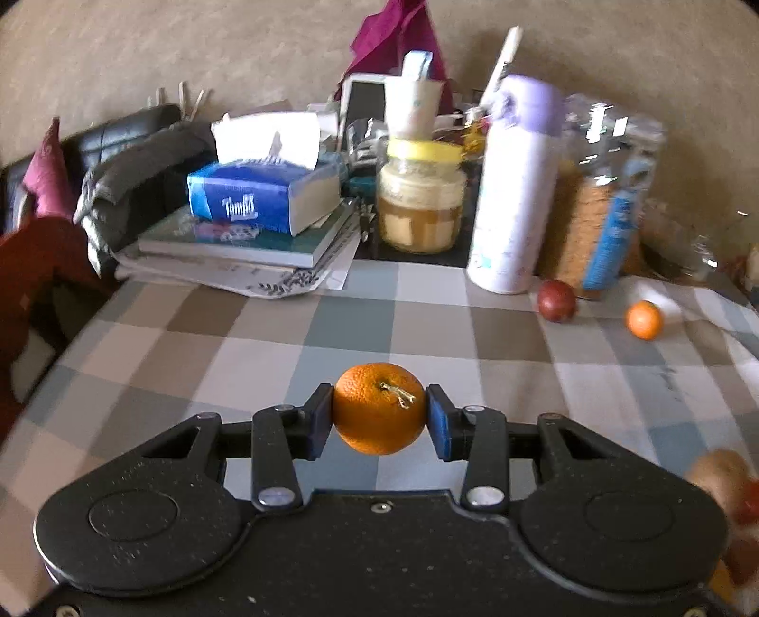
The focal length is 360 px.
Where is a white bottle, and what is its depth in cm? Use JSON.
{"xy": [522, 151], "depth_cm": 24.2}
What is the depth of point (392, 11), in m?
0.508
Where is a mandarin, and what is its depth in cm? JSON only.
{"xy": [378, 399], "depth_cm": 13.0}
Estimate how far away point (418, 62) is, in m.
0.333
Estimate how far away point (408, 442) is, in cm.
13.3
